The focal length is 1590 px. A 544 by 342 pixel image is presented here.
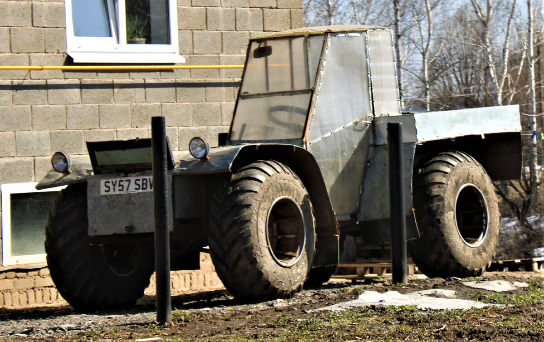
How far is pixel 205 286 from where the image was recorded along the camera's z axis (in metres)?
20.6

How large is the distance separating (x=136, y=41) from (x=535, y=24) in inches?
1249

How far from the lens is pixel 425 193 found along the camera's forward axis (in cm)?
1582

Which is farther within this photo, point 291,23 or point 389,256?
point 389,256

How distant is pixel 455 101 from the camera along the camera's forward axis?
5625 centimetres

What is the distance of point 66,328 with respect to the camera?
11.3 m

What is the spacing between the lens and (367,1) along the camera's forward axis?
44820 mm

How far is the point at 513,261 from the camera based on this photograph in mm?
19178

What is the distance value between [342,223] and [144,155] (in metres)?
3.09

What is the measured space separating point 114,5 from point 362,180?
537 cm

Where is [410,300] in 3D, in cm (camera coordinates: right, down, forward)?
(110, 103, 1258)

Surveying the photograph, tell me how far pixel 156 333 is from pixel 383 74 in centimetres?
649

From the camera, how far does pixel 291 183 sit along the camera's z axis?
13370mm

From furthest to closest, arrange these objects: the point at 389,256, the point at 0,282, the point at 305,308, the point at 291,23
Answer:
the point at 389,256 > the point at 291,23 > the point at 0,282 > the point at 305,308

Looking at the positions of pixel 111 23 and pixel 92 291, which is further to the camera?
pixel 111 23

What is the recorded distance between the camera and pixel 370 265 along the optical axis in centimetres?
2267

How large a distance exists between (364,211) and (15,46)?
503cm

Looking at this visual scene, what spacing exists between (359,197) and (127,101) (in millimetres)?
4694

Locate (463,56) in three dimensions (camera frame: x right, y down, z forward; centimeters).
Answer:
(685, -407, 5656)

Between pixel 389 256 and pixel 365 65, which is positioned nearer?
pixel 365 65

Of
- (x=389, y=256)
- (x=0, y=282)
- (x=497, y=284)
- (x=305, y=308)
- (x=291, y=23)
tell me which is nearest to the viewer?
(x=305, y=308)

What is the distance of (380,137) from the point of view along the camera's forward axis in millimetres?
15824

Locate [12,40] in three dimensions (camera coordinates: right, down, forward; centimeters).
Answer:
(-299, -150, 1825)
